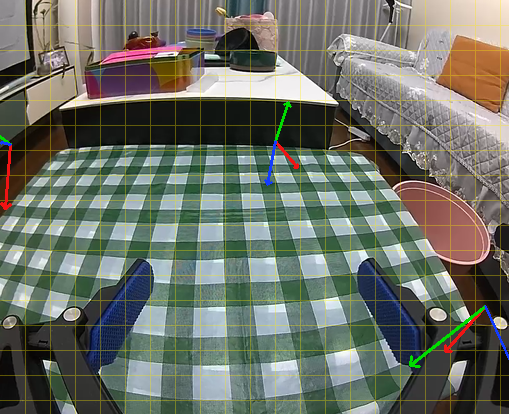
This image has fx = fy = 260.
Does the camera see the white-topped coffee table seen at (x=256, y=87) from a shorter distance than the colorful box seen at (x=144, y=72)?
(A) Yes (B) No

B

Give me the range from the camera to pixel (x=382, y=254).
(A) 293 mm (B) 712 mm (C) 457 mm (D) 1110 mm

A

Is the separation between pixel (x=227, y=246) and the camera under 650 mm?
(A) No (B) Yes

B

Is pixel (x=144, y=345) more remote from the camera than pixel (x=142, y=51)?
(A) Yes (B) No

B

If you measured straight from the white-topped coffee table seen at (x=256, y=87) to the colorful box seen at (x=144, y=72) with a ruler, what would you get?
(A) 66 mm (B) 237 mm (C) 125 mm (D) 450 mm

B

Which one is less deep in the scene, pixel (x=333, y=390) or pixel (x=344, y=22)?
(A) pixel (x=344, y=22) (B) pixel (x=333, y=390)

B

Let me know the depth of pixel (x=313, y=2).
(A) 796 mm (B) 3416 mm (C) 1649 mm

C

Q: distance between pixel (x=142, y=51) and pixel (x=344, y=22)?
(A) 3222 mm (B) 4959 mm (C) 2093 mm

C

